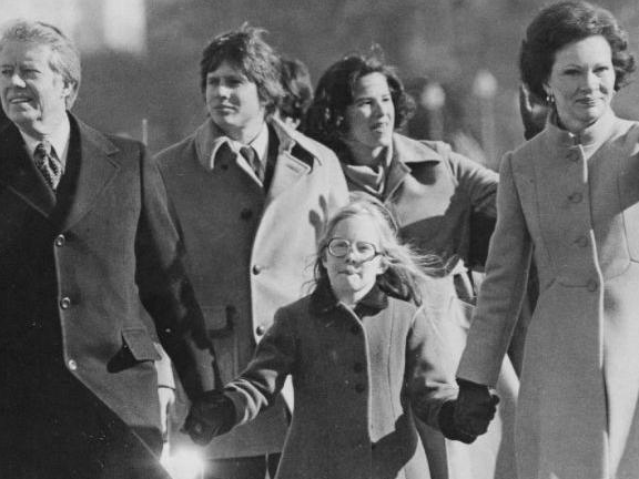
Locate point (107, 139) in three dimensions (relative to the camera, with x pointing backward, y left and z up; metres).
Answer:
(-5.65, 0.67, 0.32)

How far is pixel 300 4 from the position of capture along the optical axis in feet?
45.9

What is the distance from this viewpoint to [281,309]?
5.73m

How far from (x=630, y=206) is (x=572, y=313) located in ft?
1.24

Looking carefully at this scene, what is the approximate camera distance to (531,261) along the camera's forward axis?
577 cm

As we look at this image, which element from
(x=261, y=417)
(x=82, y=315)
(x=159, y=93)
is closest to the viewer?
(x=82, y=315)

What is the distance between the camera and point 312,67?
46.8 feet

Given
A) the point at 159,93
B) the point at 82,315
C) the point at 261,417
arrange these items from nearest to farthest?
the point at 82,315
the point at 261,417
the point at 159,93

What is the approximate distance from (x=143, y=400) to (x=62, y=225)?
1.93ft

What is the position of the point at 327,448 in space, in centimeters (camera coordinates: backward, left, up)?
(-553, -3, -64)

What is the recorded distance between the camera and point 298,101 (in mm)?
7462

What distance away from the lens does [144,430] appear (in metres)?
5.44

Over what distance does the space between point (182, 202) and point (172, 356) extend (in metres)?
1.52

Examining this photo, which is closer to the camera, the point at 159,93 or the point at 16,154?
the point at 16,154

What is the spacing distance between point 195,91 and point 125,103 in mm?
761

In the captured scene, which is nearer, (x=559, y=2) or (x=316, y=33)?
(x=559, y=2)

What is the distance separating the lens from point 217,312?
678 cm

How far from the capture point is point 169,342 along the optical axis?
5533 mm

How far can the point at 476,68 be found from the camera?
14.8 meters

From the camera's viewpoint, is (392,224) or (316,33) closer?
(392,224)

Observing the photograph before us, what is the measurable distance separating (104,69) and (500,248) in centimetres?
686

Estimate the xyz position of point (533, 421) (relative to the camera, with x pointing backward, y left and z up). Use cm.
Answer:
(-559, -66, -57)

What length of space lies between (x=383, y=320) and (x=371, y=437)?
38 cm
